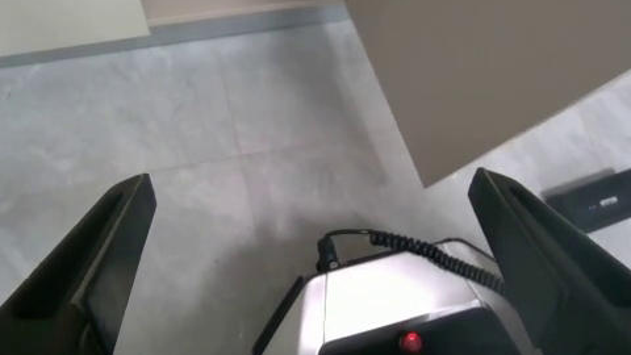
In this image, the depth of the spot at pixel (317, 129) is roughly 91.1 cm.
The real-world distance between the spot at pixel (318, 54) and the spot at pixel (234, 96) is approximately 21.5 cm.
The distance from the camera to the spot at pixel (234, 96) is 90.2 cm.
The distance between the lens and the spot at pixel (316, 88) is 94.4 cm.
